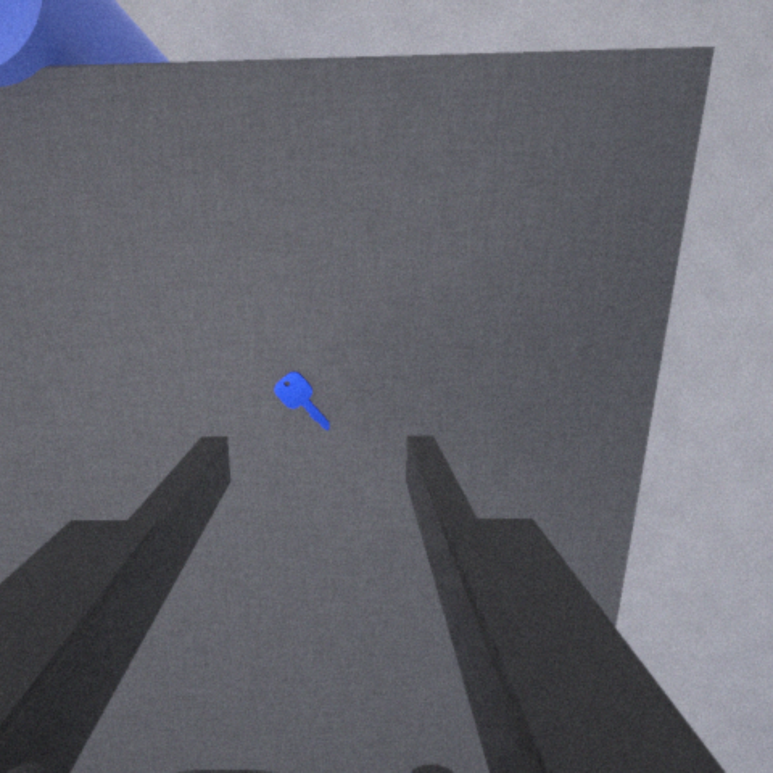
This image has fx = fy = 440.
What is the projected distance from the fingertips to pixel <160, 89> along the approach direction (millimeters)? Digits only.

121

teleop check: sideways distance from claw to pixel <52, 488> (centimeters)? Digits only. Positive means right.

-18.3

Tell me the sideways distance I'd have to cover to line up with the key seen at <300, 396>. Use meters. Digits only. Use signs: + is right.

-0.018

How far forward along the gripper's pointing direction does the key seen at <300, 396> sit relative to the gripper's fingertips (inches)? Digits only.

4.6

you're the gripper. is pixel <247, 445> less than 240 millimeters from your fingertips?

Yes

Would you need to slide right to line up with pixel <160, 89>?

No

